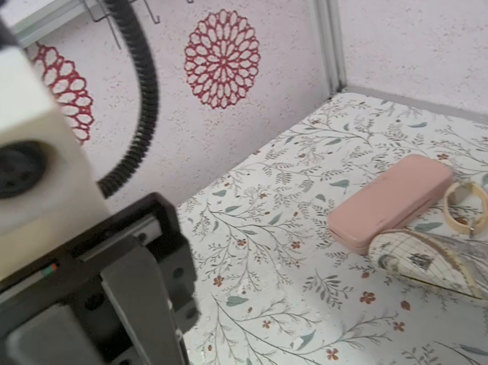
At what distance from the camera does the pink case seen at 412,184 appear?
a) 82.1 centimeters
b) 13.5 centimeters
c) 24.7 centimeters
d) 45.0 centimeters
d
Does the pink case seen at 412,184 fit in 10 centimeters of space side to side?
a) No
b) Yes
b
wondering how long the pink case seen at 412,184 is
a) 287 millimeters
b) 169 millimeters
b
